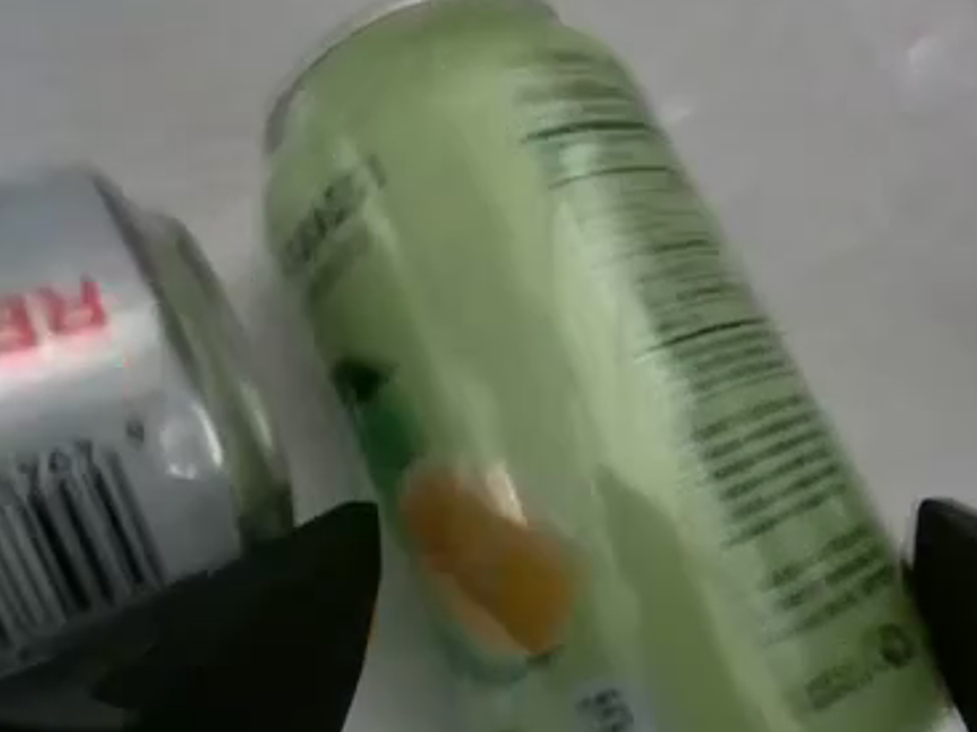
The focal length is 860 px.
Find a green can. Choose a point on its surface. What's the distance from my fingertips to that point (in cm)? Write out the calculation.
Where the fingertips would meet: at (635, 537), depth ~ 11.0 cm
Green can: at (640, 528), depth ~ 9.1 cm
Forward = object depth - fingertip depth = 9.1 - 11.0 = -1.9 cm
Right of the fingertips ~ -0.1 cm
Down from the fingertips ~ -0.4 cm
Distance = sqrt(forward**2 + right**2 + down**2) = sqrt((-1.9)**2 + (-0.1)**2 + (-0.4)**2) = 1.9 cm
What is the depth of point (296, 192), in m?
0.106
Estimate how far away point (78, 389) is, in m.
0.077
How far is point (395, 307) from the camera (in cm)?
9.6
